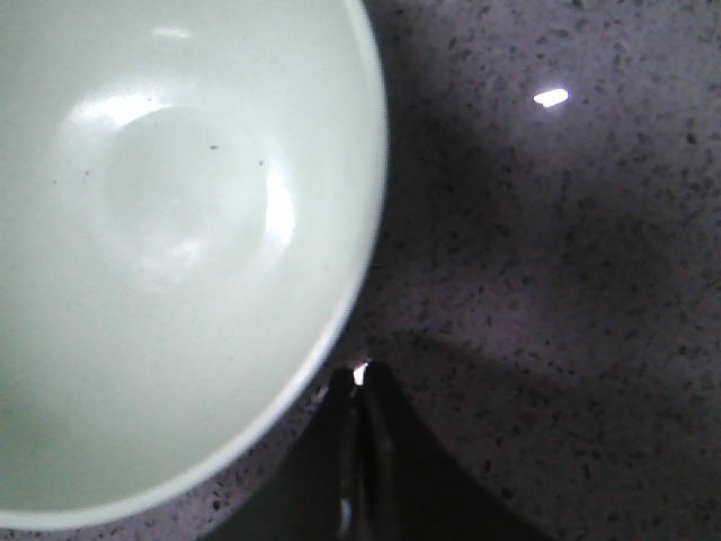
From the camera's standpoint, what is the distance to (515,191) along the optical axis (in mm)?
141

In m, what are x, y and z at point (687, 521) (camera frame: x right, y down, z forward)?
(0.077, 0.061, 0.129)

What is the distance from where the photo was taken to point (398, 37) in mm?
150

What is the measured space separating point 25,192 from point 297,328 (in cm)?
9.0

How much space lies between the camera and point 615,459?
0.133m

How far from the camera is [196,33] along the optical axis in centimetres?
14.4

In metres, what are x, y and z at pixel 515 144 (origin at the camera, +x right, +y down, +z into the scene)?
(0.040, -0.029, 0.142)

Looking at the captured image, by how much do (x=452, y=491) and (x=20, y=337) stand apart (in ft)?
0.393

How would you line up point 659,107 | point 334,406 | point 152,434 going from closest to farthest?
1. point 334,406
2. point 152,434
3. point 659,107

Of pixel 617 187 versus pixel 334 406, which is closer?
pixel 334 406

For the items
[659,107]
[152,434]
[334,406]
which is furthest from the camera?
[659,107]

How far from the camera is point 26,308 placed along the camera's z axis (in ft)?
0.475

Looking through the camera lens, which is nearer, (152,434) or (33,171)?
(152,434)

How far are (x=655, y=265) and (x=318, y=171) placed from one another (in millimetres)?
84

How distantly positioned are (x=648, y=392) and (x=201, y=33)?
0.141m

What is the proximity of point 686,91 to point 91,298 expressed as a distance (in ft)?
0.525

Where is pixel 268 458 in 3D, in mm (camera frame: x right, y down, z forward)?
(-23, 53, 146)

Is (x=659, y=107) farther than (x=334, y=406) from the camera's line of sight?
Yes

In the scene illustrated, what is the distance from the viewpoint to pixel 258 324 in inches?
5.38

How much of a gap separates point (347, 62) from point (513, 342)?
0.078 meters

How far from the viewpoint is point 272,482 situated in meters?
0.073

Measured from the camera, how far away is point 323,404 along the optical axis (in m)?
0.095

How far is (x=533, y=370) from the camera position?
0.137 meters
